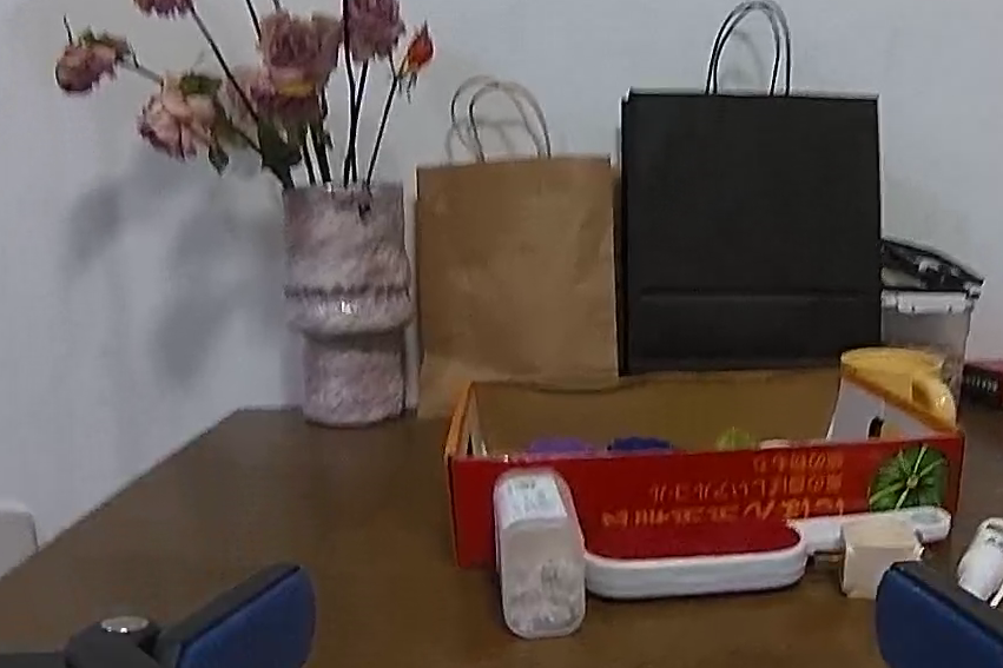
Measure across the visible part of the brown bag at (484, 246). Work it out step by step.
Actual span ≈ 21.1 cm
Opposite edges: (415, 248), (614, 245)
Span in the image = √((614 − 415)² + (248 − 245)²) = 199 px
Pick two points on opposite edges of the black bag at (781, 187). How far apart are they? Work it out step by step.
Actual span ≈ 25.7 cm
Opposite edges: (621, 187), (879, 187)
Span in the image = 879 − 621 = 258 px
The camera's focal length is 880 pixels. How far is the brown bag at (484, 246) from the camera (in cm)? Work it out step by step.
Distance = focal length × actual span / span in the image = 880 × 21.1 / 199 = 93.3 cm
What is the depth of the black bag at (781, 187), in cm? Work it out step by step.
Distance = focal length × actual span / span in the image = 880 × 25.7 / 258 = 87.7 cm
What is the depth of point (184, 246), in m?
0.945
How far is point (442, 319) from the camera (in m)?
0.911
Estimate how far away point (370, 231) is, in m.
0.834
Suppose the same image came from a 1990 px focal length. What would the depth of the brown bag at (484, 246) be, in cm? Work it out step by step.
Distance = focal length × actual span / span in the image = 1990 × 21.1 / 199 = 211.0 cm
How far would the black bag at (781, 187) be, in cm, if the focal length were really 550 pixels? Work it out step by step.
Distance = focal length × actual span / span in the image = 550 × 25.7 / 258 = 54.8 cm
